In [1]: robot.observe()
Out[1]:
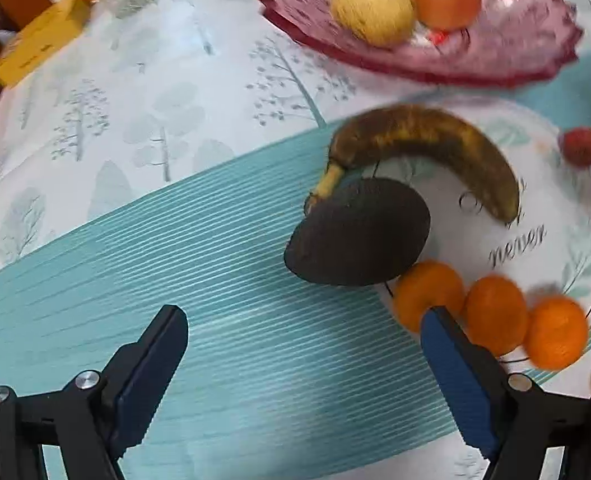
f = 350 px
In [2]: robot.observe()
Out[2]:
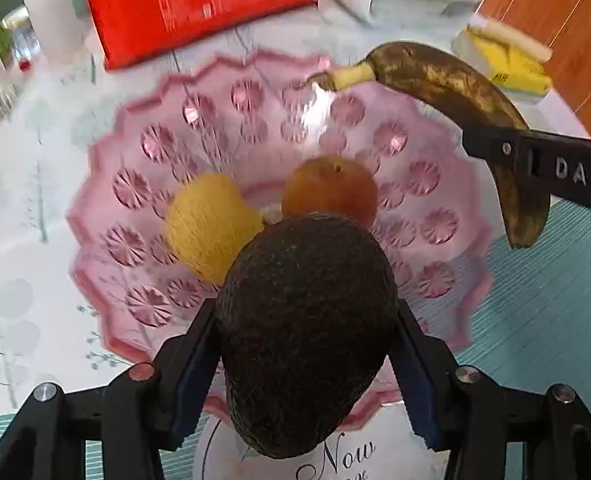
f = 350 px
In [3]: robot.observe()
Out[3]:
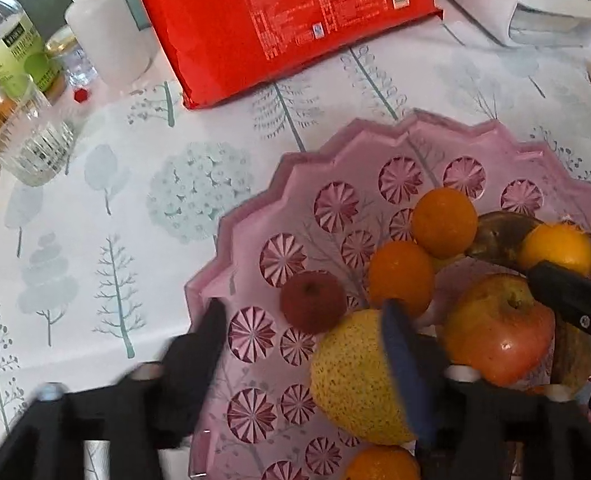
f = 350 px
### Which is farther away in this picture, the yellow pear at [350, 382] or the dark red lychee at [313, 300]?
dark red lychee

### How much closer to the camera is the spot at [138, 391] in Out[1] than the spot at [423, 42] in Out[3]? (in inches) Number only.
9

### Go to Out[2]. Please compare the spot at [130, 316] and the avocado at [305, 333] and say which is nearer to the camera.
avocado at [305, 333]

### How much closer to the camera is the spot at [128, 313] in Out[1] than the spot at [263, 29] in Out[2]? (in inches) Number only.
6

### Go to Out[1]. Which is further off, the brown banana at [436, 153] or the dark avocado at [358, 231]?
brown banana

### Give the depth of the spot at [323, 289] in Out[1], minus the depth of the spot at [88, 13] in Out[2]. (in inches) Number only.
-6

